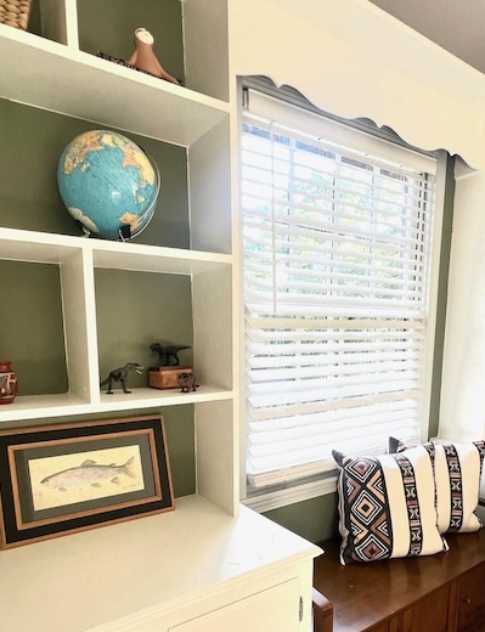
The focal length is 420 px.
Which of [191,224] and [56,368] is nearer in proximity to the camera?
[56,368]

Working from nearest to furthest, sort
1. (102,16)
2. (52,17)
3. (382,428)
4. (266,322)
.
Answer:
(52,17)
(102,16)
(266,322)
(382,428)

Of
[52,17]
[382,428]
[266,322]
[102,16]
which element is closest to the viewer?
[52,17]

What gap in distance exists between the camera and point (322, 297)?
1771mm

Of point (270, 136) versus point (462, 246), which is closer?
point (270, 136)

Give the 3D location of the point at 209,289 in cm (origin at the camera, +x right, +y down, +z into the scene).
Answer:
(-10, -7, 131)

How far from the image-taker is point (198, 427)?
1.36 meters

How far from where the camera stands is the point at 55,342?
1.17 metres

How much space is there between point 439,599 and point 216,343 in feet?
4.19

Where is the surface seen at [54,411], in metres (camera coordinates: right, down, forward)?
(-0.42, 0.22, 0.92)

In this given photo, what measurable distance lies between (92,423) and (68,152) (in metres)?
0.70

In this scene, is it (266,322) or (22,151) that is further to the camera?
(266,322)

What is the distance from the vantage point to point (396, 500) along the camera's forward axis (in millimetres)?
1572

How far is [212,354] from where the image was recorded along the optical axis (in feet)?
4.26

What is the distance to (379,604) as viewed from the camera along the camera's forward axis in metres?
1.30

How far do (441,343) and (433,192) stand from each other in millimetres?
735

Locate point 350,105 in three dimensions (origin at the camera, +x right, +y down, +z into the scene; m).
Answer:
(0.38, -0.72, 1.63)

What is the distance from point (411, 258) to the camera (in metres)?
2.10

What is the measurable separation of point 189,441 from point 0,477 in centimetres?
56

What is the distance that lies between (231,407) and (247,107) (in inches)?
40.8

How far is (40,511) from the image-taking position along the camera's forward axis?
3.44 feet

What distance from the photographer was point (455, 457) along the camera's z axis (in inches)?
68.7

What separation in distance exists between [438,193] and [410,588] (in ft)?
5.80
